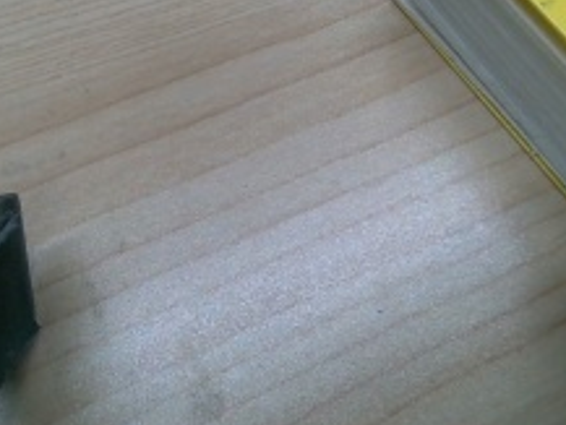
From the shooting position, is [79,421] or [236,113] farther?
[236,113]

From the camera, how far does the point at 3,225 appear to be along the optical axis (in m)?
0.076

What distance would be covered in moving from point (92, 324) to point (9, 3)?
77 mm

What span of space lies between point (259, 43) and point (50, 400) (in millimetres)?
80

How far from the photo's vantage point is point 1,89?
0.113 metres

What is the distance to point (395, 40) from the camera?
12.2cm

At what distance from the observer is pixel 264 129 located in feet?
0.367

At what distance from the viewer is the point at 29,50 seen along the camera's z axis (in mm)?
117

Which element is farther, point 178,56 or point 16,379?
point 178,56

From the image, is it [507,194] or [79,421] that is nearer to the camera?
[79,421]

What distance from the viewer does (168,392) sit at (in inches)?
3.61

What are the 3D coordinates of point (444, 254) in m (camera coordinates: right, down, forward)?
(0.029, 0.007, 0.104)

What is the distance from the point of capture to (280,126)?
11.2cm

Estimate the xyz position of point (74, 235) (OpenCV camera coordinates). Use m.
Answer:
(-0.038, 0.004, 0.101)

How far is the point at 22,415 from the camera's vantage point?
0.089 m

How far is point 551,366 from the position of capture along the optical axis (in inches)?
3.83

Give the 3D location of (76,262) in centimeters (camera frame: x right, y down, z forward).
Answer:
(-3.7, 0.9, 9.9)

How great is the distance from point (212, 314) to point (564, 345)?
0.195ft

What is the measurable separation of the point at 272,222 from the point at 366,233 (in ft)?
0.056

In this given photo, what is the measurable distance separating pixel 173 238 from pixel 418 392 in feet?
0.160

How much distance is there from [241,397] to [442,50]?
0.266 feet
